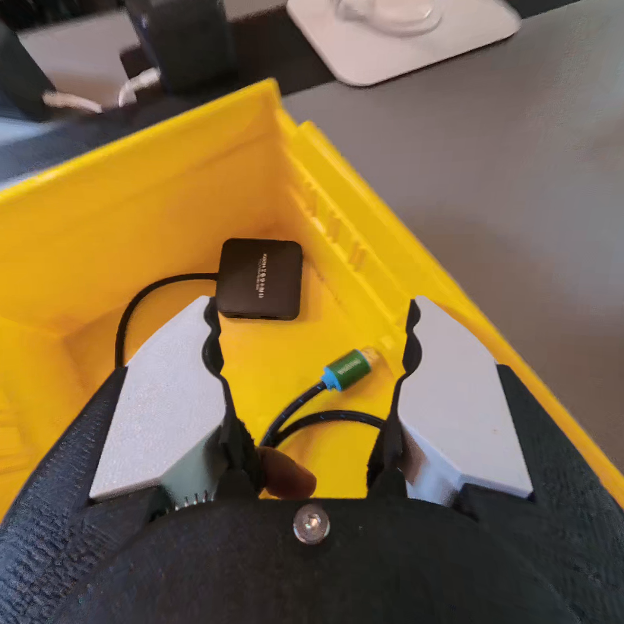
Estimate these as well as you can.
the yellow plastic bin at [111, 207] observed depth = 166 millimetres
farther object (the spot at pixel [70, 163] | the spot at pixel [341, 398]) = the spot at pixel [341, 398]
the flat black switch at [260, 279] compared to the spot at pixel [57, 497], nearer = the spot at pixel [57, 497]
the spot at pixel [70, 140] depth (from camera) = 281 millimetres
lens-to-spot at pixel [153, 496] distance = 57 millimetres
